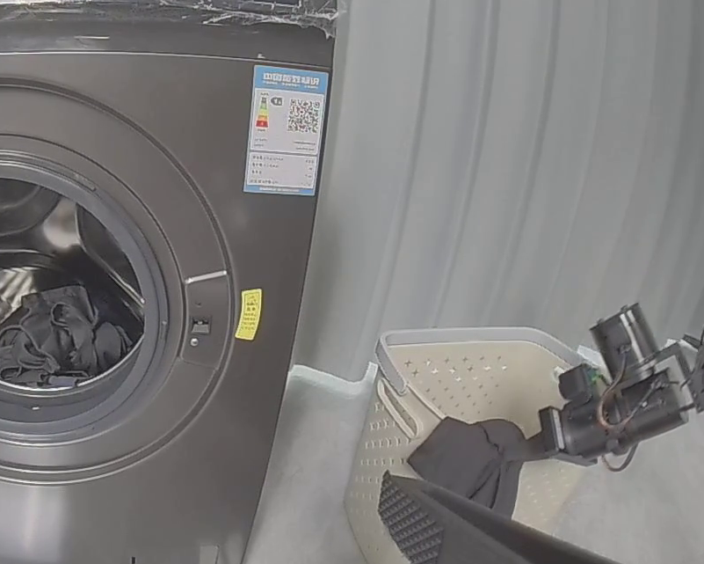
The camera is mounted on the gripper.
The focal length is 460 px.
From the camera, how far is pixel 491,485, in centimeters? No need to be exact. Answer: It's about 56 centimeters away.
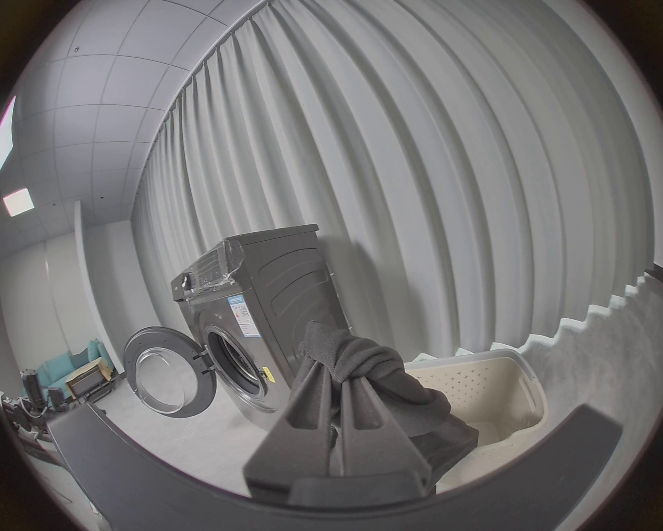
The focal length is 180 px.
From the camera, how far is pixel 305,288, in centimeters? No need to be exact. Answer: It's about 56 centimeters away.
